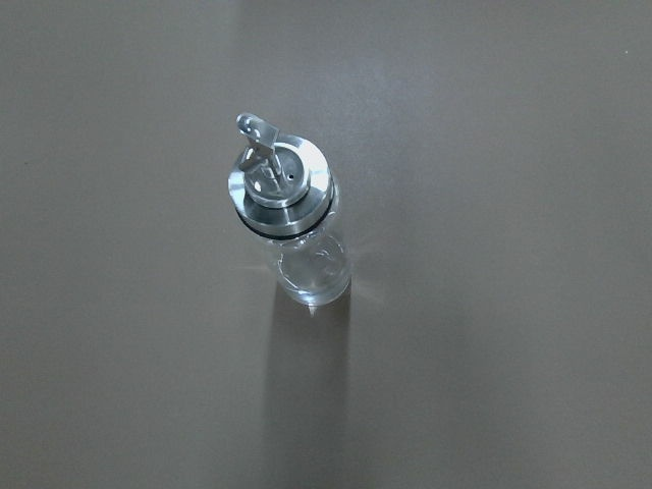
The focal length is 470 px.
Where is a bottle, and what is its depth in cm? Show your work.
Pixel: (283, 191)
Edges: (248, 226), (336, 182)
Apparent span = sqrt((336 - 248)^2 + (226 - 182)^2) = 98 px
Real span: about 5.0 cm
Distance from the camera = focal length * real span / apparent span = 470 * 5.0 / 98 = 24.0 cm
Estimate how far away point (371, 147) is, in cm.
42.1
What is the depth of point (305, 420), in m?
0.353
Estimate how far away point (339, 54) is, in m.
0.454
